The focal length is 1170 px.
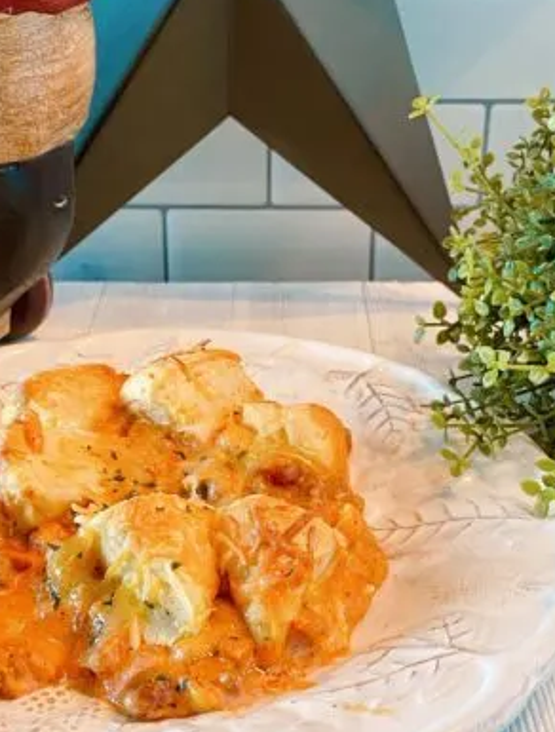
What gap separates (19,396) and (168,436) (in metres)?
0.08

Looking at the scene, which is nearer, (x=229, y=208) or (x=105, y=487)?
(x=105, y=487)

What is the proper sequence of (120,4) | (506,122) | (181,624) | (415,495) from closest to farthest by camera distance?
(181,624), (415,495), (120,4), (506,122)

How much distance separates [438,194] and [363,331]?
119 mm

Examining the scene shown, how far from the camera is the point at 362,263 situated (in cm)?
105

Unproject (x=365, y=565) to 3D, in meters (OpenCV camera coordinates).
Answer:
(0.04, 0.09, 0.55)

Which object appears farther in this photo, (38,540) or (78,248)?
(78,248)

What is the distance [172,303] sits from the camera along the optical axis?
3.14ft

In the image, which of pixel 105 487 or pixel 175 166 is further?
pixel 175 166

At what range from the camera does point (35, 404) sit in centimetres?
57

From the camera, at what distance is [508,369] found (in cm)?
62

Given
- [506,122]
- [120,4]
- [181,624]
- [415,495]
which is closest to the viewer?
[181,624]

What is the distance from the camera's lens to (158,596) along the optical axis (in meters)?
0.47

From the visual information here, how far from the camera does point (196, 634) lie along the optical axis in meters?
0.47

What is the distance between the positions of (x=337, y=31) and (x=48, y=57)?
284 millimetres

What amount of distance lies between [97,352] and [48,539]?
206 mm

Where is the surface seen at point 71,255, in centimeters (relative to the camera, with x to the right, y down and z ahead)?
(-18, -10, 104)

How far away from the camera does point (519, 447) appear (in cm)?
61

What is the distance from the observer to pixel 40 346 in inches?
27.6

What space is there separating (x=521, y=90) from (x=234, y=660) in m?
0.67

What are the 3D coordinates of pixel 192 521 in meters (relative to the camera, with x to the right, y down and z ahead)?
(-0.04, 0.07, 0.50)

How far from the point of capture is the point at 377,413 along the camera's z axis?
0.66m

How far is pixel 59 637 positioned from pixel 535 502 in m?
0.23
